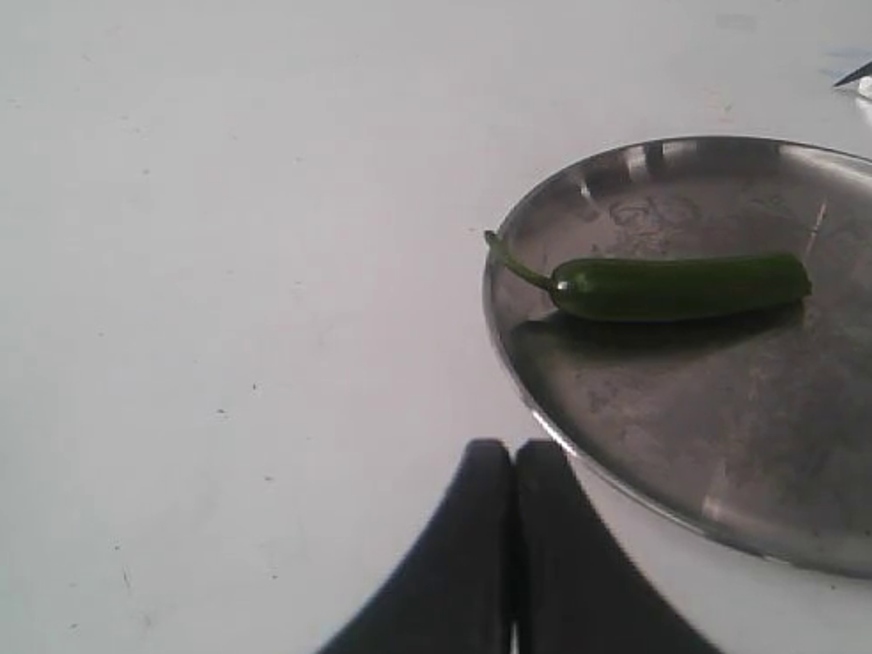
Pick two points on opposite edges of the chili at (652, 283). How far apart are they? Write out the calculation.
Actual span: about 12.6 cm
Edges: (513, 273), (805, 296)
Apparent span = sqrt((805 - 513)^2 + (296 - 273)^2) = 293 px
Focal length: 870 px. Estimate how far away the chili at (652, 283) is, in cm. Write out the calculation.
Distance from the camera = focal length * actual span / apparent span = 870 * 12.6 / 293 = 37.4 cm
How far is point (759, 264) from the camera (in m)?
0.37
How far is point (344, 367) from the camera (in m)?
0.34
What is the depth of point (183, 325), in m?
0.35
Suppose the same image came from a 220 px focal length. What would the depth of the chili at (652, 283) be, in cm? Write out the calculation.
Distance from the camera = focal length * actual span / apparent span = 220 * 12.6 / 293 = 9.5 cm
